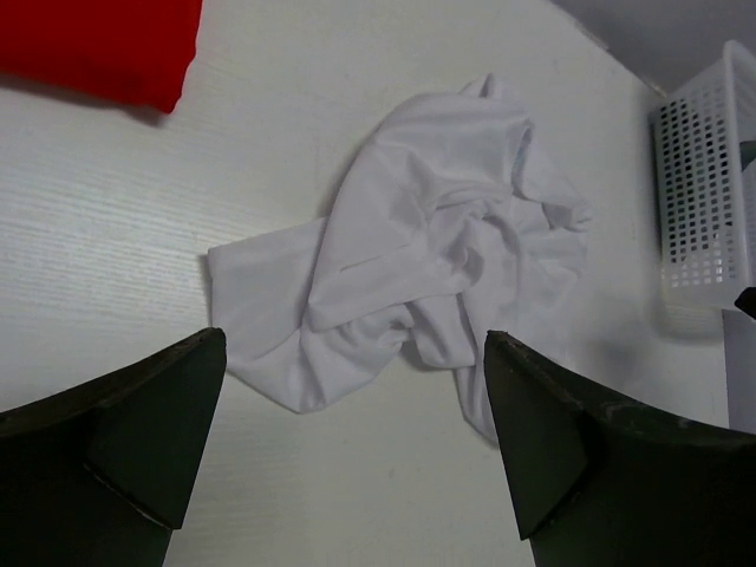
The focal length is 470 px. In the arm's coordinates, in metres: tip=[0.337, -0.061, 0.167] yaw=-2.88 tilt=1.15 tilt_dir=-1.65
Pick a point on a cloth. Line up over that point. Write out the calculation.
Cloth: at (450, 241)
Going straight down, the gripper lands at: (205, 347)
Gap right in the image ≈ 0.172 m
Gap up in the image ≈ 0.081 m
Image right, in the arm's axes = (cos(yaw), sin(yaw)) = (cos(-2.88), sin(-2.88)) = (-0.966, -0.259)
Image up, in the arm's axes = (-sin(yaw), cos(yaw)) = (0.259, -0.966)
Move = gap right × image right + gap up × image up = 0.172 × (-0.966, -0.259) + 0.081 × (0.259, -0.966) = (-0.145, -0.123) m
Target = tip + move = (0.337, -0.061) + (-0.145, -0.123) = (0.192, -0.184) m
Distance to move = √((-0.145)² + (-0.123)²) = 0.190 m
Lined up before moving (within 0.02 m)? 0.190 ≥ 0.02, so no
